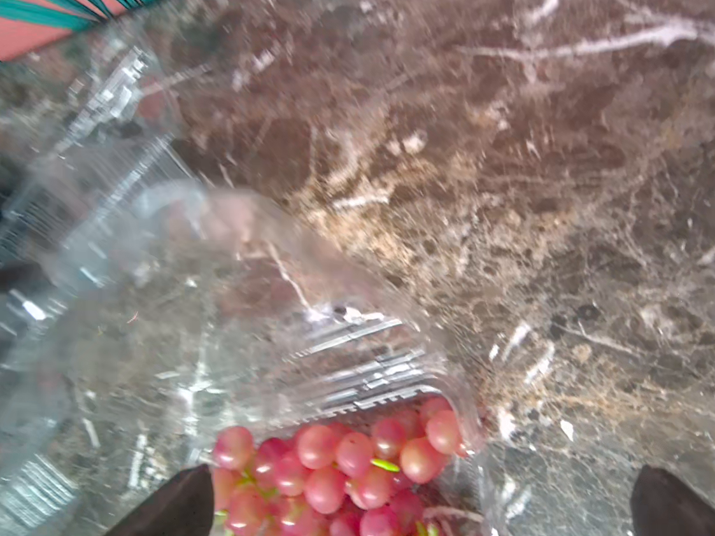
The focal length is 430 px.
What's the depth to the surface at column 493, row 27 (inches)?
about 9.8 inches
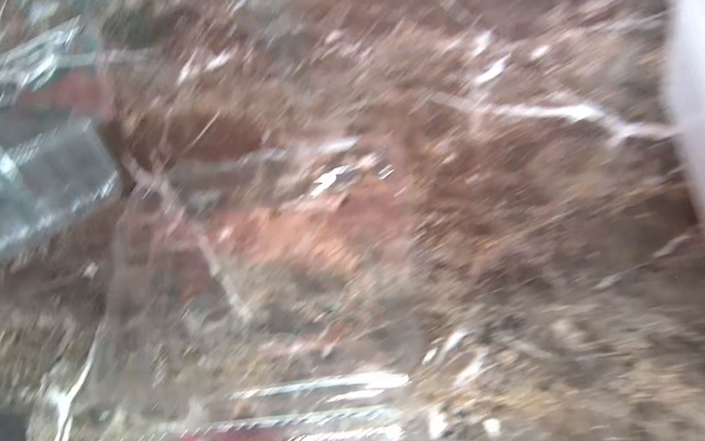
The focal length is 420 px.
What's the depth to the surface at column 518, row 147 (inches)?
about 10.6 inches
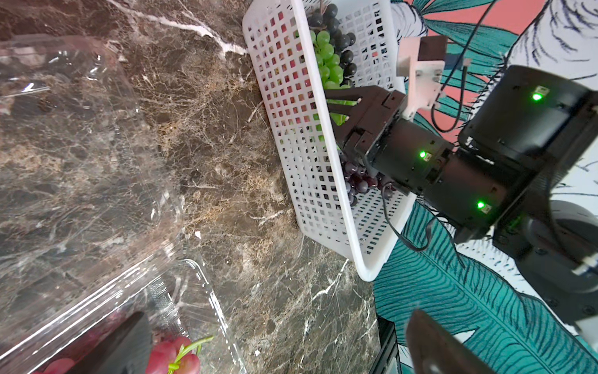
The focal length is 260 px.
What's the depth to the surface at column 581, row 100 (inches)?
about 7.1 inches
